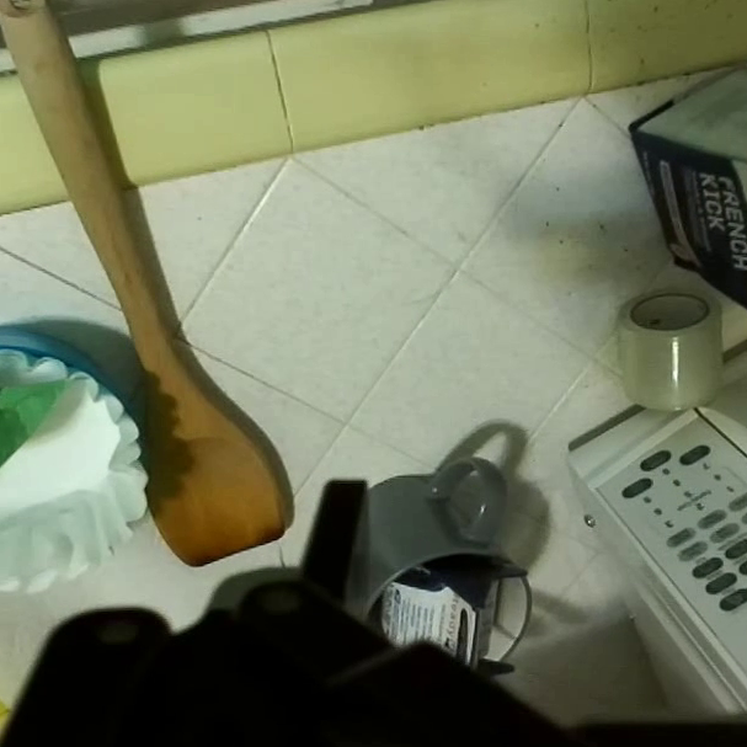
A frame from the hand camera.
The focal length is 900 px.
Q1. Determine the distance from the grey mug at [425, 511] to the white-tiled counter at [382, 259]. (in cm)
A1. 14.0 centimeters

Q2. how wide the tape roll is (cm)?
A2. 5.8 centimeters

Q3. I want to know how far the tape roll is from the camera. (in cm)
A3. 50.4 centimeters

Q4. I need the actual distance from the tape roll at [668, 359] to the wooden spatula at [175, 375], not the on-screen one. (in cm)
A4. 26.6 centimeters

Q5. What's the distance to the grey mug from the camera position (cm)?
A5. 50.1 centimeters

